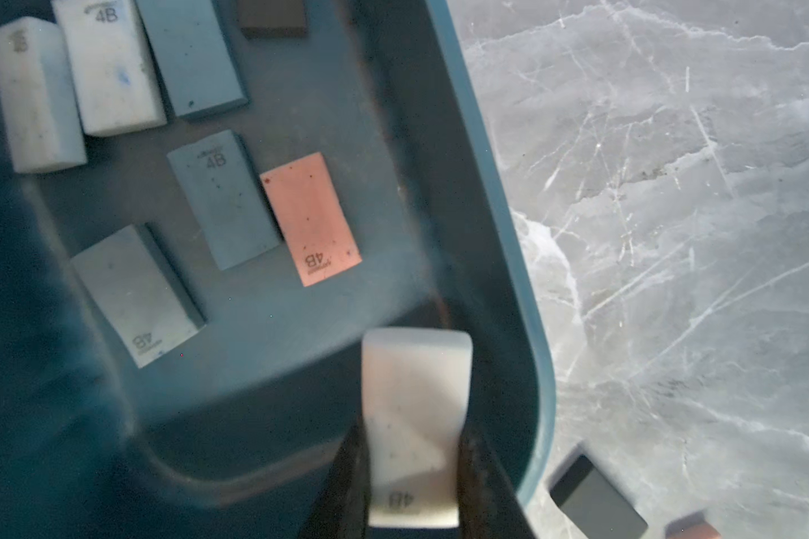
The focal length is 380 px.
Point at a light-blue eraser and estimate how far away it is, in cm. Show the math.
Pixel: (204, 88)
Edges: (155, 57), (222, 33)
Size in pixels = sqrt((222 - 155)**2 + (57 - 33)**2) = 71 px
Real size ~ 2.5 cm
Depth = focal length * real size / size in pixels = 380 * 2.5 / 71 = 13.4 cm
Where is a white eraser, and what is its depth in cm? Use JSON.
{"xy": [98, 18], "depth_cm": 13.3}
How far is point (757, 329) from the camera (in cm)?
20.3
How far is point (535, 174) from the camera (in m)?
0.177
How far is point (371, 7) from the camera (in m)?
0.138
